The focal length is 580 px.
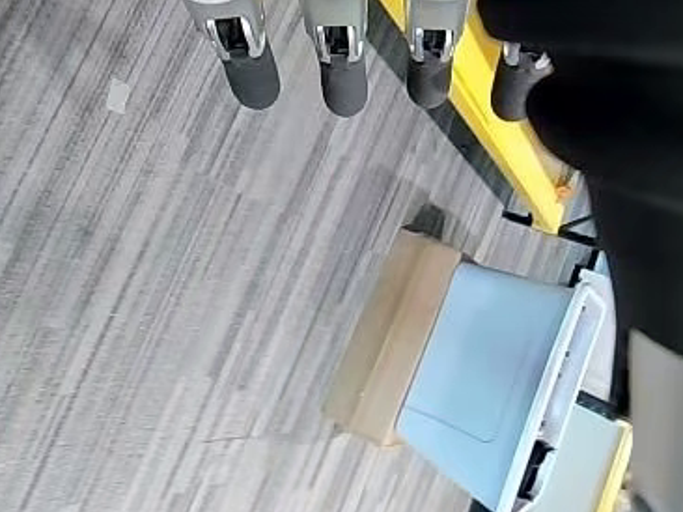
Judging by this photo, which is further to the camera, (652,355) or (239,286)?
(239,286)

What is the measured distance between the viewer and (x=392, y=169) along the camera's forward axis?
40.21 inches

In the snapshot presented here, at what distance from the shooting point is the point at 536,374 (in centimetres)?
94.9

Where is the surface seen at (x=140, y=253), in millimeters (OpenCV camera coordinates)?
(-229, -4, 689)

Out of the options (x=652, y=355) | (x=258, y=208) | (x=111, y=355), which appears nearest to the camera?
(x=652, y=355)

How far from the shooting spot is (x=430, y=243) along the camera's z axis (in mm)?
1101

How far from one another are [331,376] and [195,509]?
0.306 meters

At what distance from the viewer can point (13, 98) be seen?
528mm

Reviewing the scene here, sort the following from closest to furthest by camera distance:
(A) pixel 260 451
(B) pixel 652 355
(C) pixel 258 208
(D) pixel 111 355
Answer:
(B) pixel 652 355
(D) pixel 111 355
(C) pixel 258 208
(A) pixel 260 451

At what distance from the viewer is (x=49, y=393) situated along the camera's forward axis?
659 millimetres

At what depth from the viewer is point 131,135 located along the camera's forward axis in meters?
0.630

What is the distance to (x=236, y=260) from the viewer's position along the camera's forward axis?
31.71 inches

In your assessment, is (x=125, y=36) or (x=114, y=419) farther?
(x=114, y=419)

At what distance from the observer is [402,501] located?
4.969 feet

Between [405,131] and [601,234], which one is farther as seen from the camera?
[405,131]

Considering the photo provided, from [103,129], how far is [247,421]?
51.2cm

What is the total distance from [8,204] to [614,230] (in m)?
0.603

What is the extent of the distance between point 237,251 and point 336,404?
0.418 meters

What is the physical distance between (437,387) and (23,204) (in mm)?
706

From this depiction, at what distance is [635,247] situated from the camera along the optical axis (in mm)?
62

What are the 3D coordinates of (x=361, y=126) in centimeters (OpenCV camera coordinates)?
(3.2, -20.7, 91.4)

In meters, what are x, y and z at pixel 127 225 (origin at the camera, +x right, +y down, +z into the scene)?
(-0.236, -0.035, 0.664)

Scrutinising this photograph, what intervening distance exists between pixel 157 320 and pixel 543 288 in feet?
2.051
